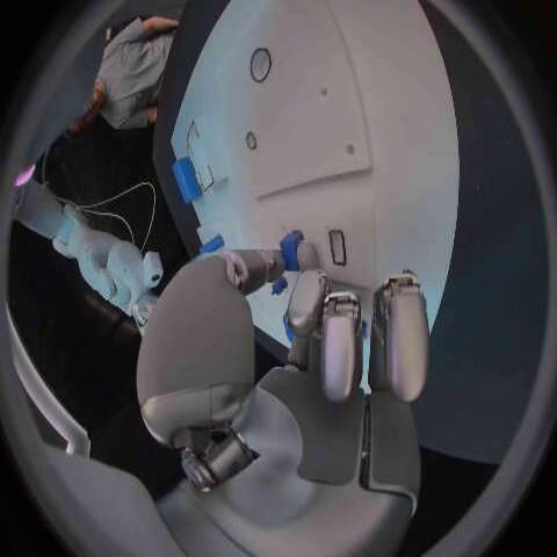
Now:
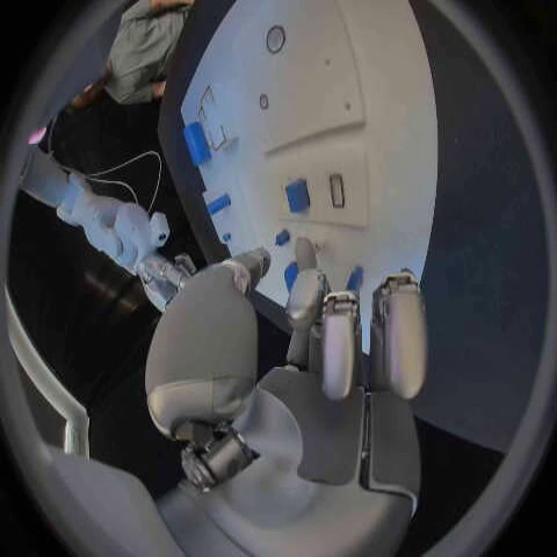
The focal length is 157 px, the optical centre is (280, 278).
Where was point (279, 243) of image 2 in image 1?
[275, 291]
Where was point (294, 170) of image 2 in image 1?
[289, 219]
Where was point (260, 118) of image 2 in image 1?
[249, 159]
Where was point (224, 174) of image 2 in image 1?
[216, 214]
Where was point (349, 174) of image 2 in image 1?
[352, 230]
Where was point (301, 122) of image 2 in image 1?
[294, 167]
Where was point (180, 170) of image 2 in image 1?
[175, 202]
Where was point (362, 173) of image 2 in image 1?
[368, 229]
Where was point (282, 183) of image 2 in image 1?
[277, 233]
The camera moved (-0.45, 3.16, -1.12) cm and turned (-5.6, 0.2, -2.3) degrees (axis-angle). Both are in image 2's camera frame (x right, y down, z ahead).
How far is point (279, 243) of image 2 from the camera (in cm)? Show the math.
Match in image 1: (275, 291)
Lens distortion: too large to triangulate
Depth ≈ 19.9 cm
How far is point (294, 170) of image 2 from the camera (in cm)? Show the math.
Match in image 1: (289, 219)
Lens distortion: too large to triangulate
Depth ≈ 13.9 cm
